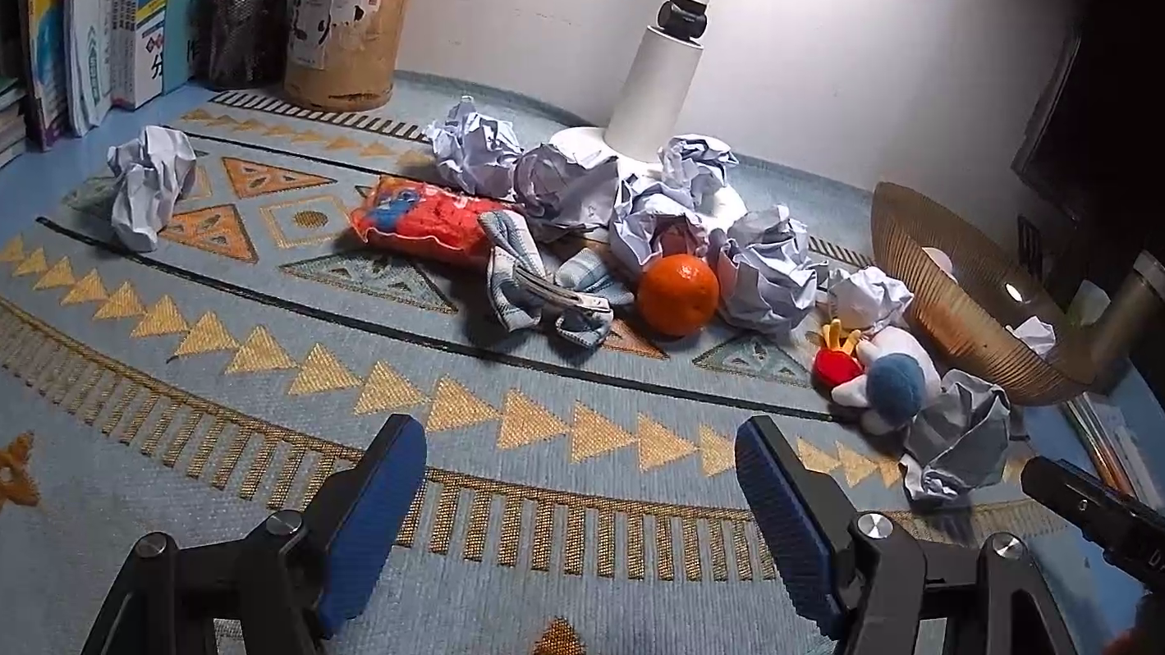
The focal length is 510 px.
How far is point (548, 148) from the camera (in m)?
0.24
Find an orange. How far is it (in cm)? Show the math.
Position in the image: (679, 286)
Opposite edges: (661, 332), (694, 257)
Apparent span = √((694 - 661)² + (332 - 257)²) = 82 px
Actual span ≈ 3.9 cm
Distance = focal length · actual span / apparent span = 510 · 3.9 / 82 = 24.3 cm
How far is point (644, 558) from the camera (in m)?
0.15
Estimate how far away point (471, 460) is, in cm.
16.4
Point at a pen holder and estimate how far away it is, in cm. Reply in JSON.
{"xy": [346, 9], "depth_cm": 29.9}
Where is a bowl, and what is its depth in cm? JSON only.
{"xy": [966, 313], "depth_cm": 24.9}
